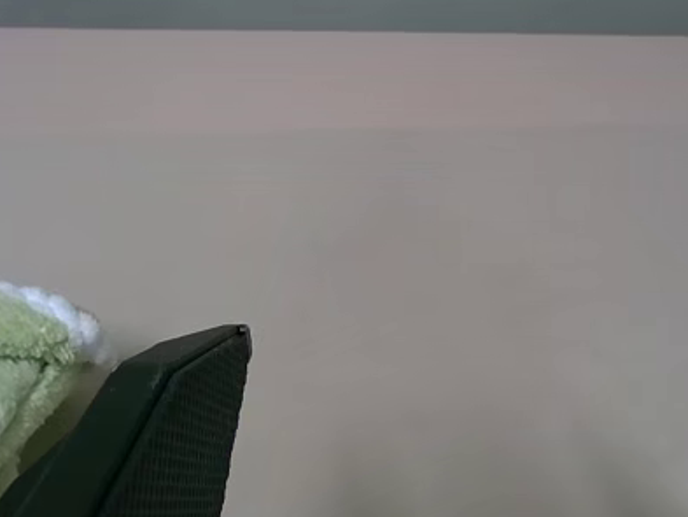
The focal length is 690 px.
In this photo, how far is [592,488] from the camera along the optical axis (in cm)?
21.4

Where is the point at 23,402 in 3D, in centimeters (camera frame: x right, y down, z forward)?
(-8.6, 3.9, 19.1)

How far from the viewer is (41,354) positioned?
0.653ft

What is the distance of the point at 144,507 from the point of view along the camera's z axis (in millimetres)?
67

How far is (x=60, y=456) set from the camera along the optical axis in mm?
66

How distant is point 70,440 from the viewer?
6.9 centimetres

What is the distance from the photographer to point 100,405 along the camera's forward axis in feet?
0.242

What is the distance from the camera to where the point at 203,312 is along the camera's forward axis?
0.284 m

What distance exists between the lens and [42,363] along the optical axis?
202 mm

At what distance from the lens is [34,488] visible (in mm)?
64

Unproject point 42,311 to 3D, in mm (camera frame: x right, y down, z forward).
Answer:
(-85, 15, 203)

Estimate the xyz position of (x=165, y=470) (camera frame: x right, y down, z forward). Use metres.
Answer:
(-0.018, 0.022, 0.072)
